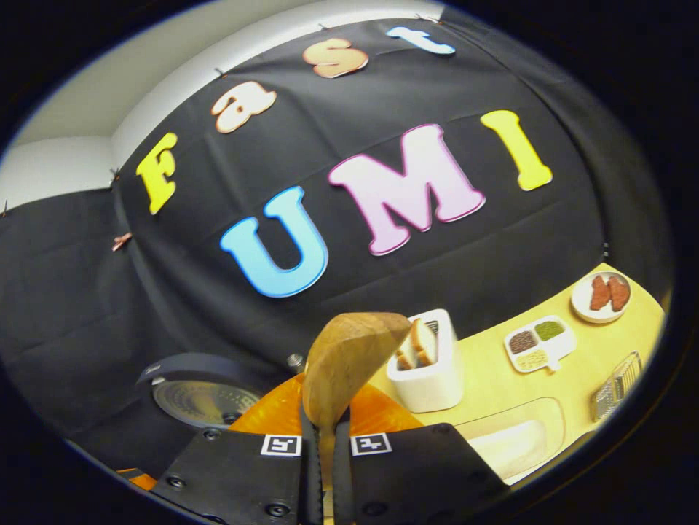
Q: Give me the direct distance from point (340, 378) to the spoon at (350, 354). Answer in a sentence.
A: Measured in 3D, the distance from point (340, 378) to the spoon at (350, 354) is 1.3cm.
Q: What's the range from the camera to point (173, 375)? Answer in a sentence.
A: The depth of point (173, 375) is 19.9cm.
Q: How much more distant than the holder at (427, 375) is point (358, 226)? Answer in a sentence.
A: With the holder at (427, 375) set to zero depth, point (358, 226) sits at 29.4cm.
